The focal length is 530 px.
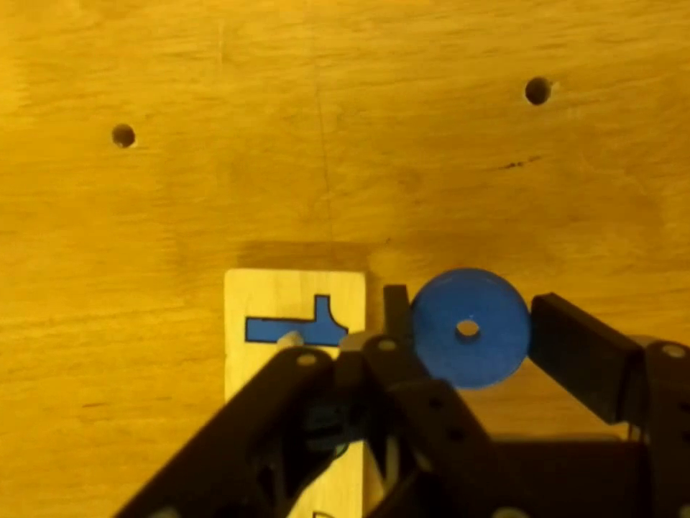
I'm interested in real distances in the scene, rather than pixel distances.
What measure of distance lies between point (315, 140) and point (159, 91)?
0.216 feet

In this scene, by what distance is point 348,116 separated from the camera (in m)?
0.20

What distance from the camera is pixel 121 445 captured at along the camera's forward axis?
0.755 feet

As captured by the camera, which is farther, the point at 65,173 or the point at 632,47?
the point at 65,173

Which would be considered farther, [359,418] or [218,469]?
[359,418]

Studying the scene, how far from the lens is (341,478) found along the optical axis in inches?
8.14

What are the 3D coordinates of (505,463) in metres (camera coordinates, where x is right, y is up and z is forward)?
(0.025, -0.031, 0.079)

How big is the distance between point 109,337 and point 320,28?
0.494 feet

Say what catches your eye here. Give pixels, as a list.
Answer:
- blue ring (473, 356)

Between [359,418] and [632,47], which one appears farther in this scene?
[632,47]

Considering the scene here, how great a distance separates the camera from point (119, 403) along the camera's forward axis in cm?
22.9

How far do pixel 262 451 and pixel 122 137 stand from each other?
0.17 meters

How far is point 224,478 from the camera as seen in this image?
8.5 cm

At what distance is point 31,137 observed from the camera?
22.6 centimetres

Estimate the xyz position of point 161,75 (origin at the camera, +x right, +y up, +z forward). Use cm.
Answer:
(-7.1, 7.1, 21.2)

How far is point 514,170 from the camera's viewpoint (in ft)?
0.62

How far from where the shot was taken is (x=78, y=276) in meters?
0.23

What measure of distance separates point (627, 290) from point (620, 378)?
9.6cm
